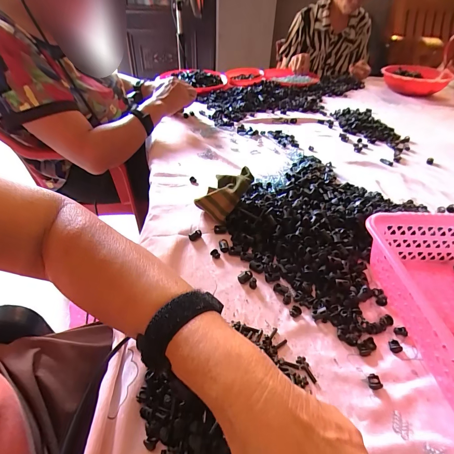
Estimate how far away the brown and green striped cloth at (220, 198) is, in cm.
49.6
